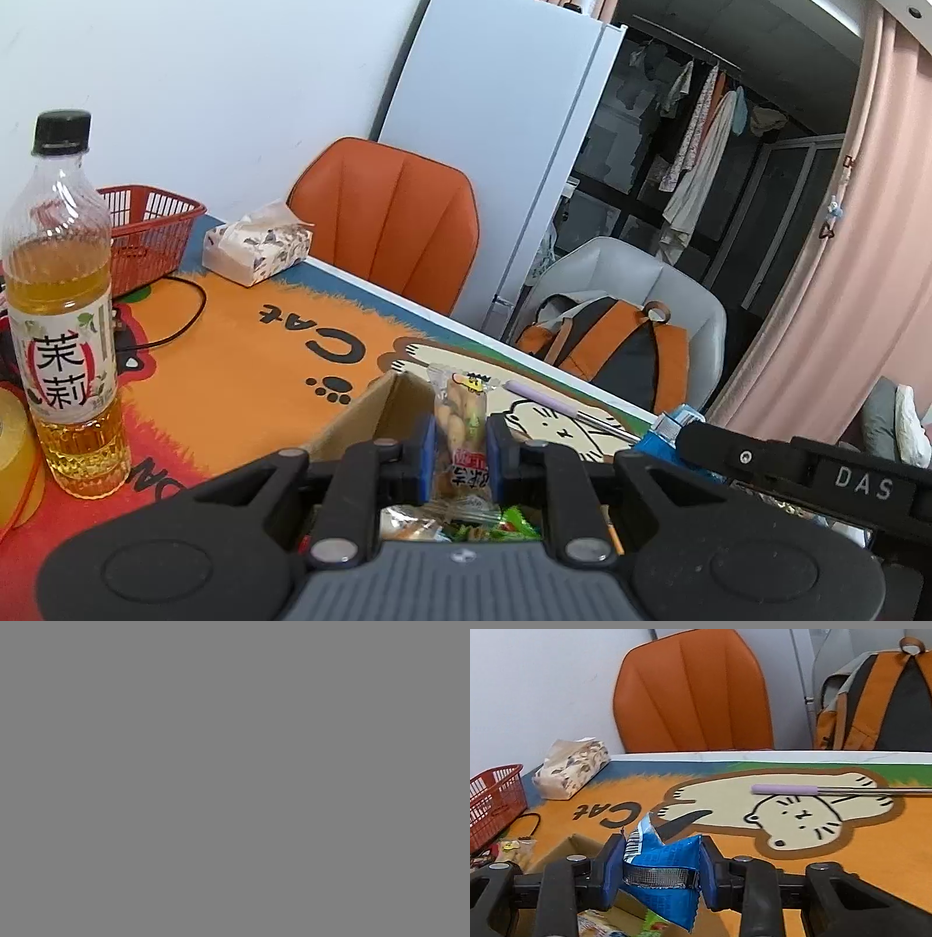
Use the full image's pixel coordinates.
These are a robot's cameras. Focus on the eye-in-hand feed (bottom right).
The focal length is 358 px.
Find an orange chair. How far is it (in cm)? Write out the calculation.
Pixel: (693, 691)
Edges: (614, 690), (765, 686)
Size in the image = √((765 - 614)² + (690 - 686)²) = 151 px
Physical size ≈ 46.8 cm
Depth = focal length · physical size / size in the image = 358 · 46.8 / 151 = 111.0 cm
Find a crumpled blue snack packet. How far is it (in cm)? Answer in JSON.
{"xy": [663, 866], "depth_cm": 12.6}
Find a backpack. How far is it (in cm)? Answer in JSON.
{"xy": [901, 700], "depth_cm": 59.8}
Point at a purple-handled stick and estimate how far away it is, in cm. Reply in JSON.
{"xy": [858, 791], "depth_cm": 38.9}
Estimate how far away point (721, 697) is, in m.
1.075
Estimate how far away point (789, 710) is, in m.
1.116
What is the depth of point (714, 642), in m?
1.052
